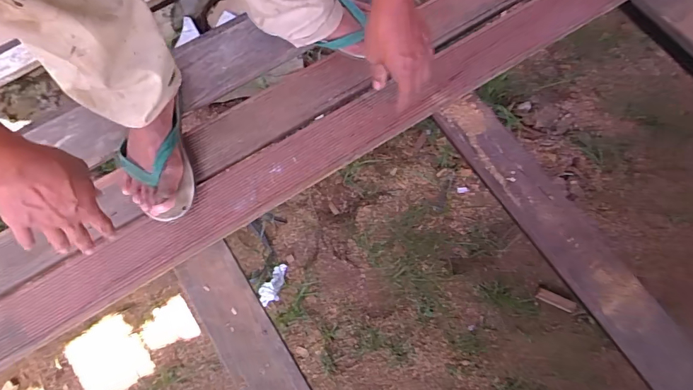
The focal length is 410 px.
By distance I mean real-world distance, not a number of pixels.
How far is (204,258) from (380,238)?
2.868 ft

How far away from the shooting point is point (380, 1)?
1.566 feet

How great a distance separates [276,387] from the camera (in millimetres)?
589

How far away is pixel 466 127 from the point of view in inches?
28.17

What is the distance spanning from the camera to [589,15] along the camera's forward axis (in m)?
0.78

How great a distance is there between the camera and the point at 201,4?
1.58 meters

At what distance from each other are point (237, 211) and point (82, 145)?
0.29 metres

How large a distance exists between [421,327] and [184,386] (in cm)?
79.7

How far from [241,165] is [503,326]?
1.08 metres

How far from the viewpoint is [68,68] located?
53.2 cm

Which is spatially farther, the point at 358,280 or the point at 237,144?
the point at 358,280

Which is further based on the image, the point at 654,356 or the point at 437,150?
the point at 437,150

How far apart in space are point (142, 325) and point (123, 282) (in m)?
0.89

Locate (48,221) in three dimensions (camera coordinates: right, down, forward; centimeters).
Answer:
(-34.6, 3.1, 47.4)

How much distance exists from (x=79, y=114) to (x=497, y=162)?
71.2cm

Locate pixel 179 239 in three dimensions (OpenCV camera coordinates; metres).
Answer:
(-0.261, 0.069, 0.637)

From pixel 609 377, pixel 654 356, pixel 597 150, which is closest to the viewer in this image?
pixel 654 356

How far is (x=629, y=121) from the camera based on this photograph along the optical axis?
1620 millimetres

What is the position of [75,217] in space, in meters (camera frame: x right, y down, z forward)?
(-0.326, 0.028, 0.491)

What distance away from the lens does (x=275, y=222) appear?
1.47 meters

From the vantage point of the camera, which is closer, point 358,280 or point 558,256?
point 558,256

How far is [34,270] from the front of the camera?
61.6 cm

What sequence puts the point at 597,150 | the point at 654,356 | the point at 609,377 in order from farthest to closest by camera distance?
1. the point at 597,150
2. the point at 609,377
3. the point at 654,356
